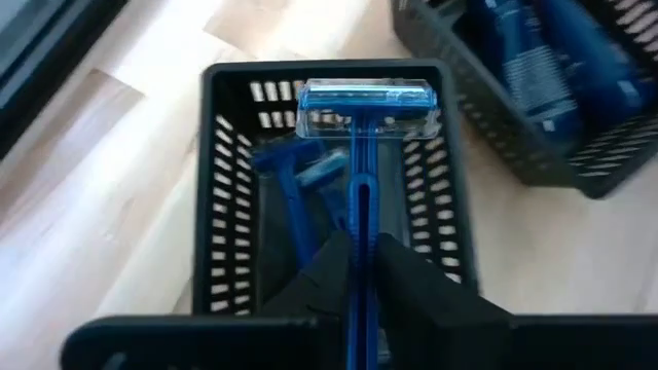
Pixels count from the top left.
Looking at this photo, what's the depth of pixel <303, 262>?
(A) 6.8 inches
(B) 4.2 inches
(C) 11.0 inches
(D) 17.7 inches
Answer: (A)
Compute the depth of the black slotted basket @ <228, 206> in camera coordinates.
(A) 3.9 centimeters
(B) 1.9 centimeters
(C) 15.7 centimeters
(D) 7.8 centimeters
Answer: (C)
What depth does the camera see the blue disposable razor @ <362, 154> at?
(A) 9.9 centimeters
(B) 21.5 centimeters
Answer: (A)
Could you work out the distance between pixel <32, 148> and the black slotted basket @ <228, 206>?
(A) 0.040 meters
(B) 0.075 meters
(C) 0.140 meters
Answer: (C)
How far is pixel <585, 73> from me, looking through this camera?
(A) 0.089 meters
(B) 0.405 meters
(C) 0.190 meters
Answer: (C)
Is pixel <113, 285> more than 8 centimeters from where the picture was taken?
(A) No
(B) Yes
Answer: (B)
